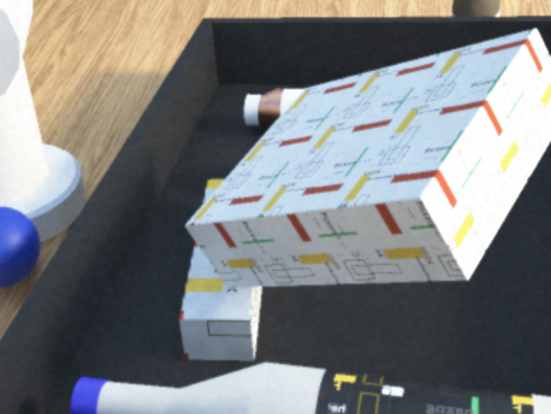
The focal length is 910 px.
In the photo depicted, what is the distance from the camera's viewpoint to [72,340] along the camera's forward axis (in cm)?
64.6

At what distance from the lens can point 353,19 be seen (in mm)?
936

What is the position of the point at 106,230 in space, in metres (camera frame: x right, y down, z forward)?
(-0.131, 0.018, 0.699)

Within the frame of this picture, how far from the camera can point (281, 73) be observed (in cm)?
97.7

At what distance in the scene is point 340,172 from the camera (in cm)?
56.4

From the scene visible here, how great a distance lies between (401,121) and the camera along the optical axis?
1.901 feet

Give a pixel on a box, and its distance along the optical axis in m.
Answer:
(387, 172), 0.532 m

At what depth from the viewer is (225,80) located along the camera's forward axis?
994 mm

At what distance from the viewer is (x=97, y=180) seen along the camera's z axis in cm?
85.4

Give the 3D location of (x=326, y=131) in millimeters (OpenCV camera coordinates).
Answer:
(34, -52, 629)

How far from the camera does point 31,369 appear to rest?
0.581m
